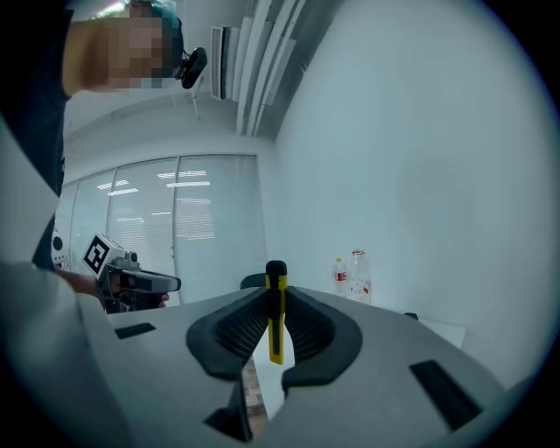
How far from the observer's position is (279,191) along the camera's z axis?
1.789 meters

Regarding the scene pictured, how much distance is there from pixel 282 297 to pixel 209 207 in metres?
1.709

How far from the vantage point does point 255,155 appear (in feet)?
5.989

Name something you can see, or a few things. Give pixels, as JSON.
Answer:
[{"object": "yellow utility knife", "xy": [276, 342]}]

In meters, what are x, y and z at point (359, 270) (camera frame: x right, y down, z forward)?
(0.414, 0.254, 0.609)

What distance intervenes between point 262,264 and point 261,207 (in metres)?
0.735

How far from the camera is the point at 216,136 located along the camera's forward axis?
1.709 m

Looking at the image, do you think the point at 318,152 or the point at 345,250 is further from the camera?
the point at 318,152

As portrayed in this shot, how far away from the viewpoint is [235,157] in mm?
1752

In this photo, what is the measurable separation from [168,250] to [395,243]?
2039 mm

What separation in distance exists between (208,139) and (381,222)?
2.295 meters

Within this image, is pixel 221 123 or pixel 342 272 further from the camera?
pixel 221 123

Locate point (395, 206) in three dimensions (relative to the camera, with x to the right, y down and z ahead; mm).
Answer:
(474, -67, 437)

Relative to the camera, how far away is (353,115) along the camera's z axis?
0.561 metres

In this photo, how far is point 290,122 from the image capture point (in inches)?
52.08

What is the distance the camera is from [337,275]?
0.713 metres

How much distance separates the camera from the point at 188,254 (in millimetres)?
1380

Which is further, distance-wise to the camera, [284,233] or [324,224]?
[284,233]
